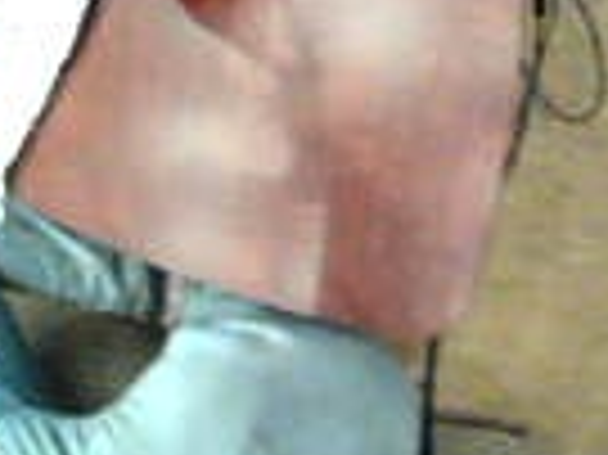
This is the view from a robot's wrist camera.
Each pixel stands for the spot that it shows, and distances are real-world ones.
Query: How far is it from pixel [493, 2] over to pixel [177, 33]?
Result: ~19.0 centimeters
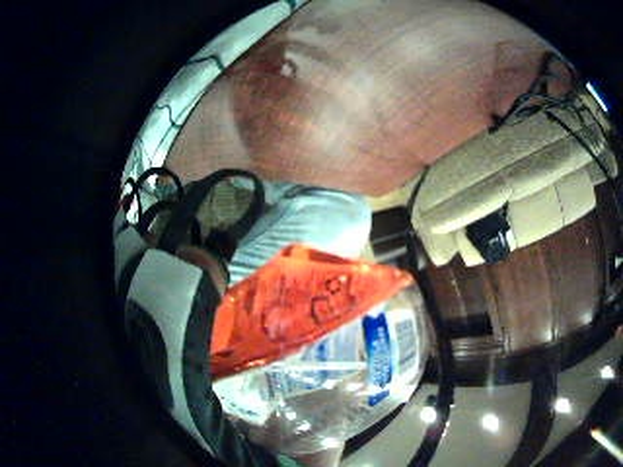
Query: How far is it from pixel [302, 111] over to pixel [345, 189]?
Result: ~15.7 centimeters
